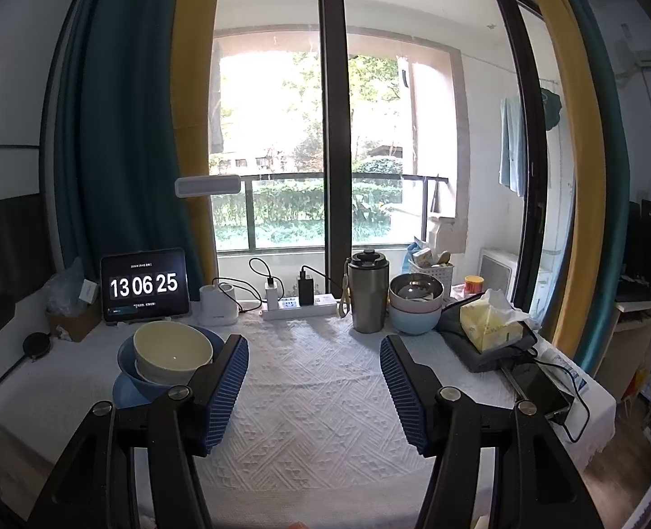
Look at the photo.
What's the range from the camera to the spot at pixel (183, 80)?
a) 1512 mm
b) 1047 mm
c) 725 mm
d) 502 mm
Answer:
d) 502 mm
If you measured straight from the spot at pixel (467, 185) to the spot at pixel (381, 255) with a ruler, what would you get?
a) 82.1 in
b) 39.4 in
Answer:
a) 82.1 in
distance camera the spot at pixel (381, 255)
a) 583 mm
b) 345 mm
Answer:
a) 583 mm
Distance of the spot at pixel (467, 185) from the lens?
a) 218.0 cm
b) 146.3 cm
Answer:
a) 218.0 cm
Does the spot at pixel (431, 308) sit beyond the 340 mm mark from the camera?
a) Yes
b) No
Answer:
a) Yes
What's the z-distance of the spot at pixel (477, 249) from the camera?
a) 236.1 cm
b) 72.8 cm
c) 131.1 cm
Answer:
a) 236.1 cm
